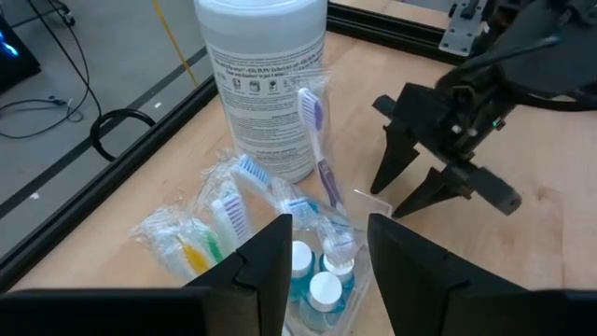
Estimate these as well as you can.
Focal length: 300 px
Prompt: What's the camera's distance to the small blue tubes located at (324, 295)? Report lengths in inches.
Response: 7.8 in

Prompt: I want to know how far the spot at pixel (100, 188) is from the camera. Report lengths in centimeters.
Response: 34.3 cm

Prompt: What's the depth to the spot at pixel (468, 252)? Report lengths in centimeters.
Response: 31.1 cm

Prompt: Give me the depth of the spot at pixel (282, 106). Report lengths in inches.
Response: 10.3 in

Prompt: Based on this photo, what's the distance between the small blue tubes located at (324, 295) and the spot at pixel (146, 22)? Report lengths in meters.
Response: 2.613 m

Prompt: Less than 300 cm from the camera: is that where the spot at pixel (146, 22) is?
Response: yes

